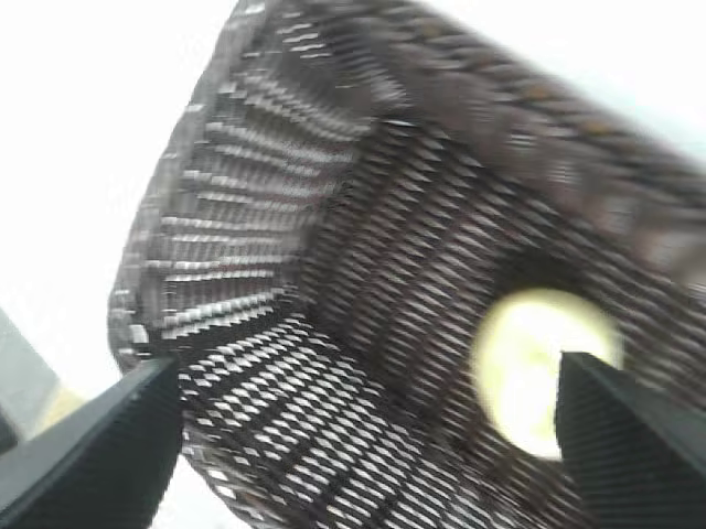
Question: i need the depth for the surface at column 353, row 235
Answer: 29.4 centimetres

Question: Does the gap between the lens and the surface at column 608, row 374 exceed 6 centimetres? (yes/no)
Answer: Yes

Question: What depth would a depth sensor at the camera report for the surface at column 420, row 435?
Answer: 28.4 centimetres

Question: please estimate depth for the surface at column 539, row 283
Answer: 26.4 centimetres

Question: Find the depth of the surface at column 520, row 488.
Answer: 27.0 centimetres

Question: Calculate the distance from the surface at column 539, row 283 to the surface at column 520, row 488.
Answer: 9.8 centimetres

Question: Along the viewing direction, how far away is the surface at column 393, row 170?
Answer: 28.3 centimetres

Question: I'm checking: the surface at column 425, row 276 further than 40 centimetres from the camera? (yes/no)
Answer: No

